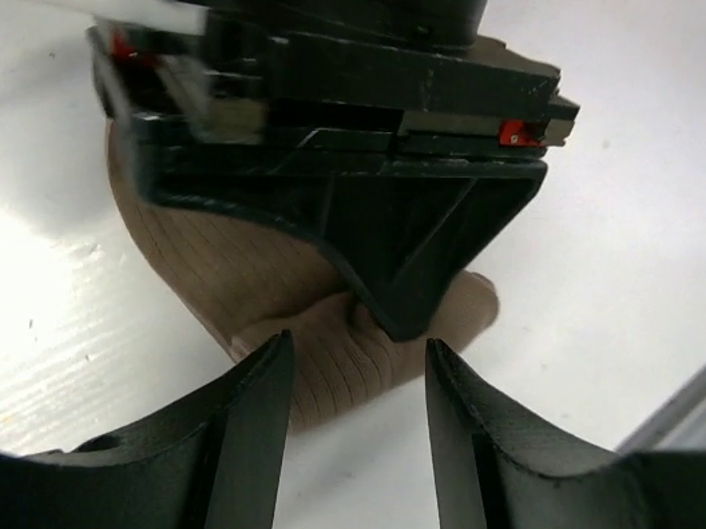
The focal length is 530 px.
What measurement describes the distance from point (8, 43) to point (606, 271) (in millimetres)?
264

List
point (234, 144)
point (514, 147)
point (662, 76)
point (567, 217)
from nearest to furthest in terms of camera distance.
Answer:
point (234, 144) < point (514, 147) < point (567, 217) < point (662, 76)

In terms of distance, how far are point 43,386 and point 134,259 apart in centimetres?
5.0

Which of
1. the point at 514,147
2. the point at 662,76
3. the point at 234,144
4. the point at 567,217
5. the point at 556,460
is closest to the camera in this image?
the point at 556,460

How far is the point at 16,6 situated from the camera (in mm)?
178

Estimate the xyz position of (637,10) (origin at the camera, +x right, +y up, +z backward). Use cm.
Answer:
(15.1, 13.6, -27.4)

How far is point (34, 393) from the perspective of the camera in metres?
0.173

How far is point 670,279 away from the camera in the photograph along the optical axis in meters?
0.273

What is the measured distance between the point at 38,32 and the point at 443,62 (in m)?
0.151

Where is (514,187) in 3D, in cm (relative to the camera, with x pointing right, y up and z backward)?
(4.4, 2.1, -14.3)

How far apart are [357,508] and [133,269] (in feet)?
0.416

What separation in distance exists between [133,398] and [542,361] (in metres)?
0.176

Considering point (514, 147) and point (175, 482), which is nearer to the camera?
point (175, 482)

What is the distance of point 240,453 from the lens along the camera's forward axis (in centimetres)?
9.4

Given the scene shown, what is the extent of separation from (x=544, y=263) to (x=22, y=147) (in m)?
0.214

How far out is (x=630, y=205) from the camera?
26.5 cm

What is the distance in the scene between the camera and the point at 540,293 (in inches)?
9.57

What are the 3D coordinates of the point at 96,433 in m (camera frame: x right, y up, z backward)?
(-0.087, -0.057, -0.178)

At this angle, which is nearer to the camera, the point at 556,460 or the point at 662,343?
the point at 556,460

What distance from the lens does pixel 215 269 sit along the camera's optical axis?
0.186 metres

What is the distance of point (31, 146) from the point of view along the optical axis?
0.580ft

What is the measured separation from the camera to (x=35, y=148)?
17.7 cm

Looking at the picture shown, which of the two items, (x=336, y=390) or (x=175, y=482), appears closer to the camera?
(x=175, y=482)
